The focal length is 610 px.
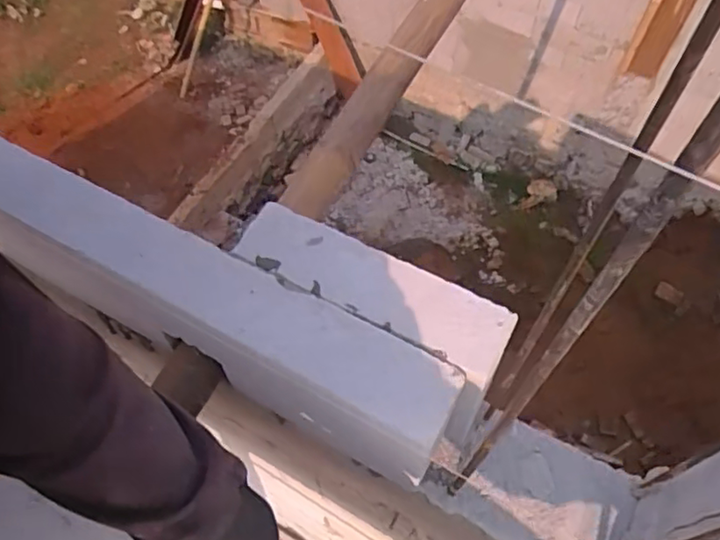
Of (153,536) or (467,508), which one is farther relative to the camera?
(467,508)

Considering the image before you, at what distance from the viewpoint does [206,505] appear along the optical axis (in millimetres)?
363

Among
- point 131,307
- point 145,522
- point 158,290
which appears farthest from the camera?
point 131,307

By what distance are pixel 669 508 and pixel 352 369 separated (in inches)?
12.31

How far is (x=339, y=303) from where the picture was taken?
56.4 centimetres

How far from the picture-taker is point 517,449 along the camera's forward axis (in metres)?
0.691

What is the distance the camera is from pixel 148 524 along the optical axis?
0.356 meters

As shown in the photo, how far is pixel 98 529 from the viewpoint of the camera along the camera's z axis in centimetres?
47.1

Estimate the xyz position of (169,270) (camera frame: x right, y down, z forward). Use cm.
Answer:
(-18.2, 0.1, 57.8)

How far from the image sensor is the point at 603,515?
2.154 feet

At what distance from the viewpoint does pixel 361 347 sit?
1.764 feet

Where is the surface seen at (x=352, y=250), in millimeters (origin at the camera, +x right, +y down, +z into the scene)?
(-7, -19, 590)

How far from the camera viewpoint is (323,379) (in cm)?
52.7

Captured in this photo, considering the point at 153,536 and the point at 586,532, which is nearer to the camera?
the point at 153,536

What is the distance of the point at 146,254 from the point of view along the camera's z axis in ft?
1.915

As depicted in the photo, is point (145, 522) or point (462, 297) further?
point (462, 297)

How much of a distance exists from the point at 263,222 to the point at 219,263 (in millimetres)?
65

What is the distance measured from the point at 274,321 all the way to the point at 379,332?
9.5cm

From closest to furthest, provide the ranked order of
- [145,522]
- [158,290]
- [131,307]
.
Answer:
[145,522]
[158,290]
[131,307]

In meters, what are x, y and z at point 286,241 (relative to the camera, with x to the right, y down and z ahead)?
(-0.073, -0.028, 0.600)

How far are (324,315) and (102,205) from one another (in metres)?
0.262

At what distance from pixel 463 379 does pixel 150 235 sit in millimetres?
328

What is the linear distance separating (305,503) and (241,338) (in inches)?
30.78
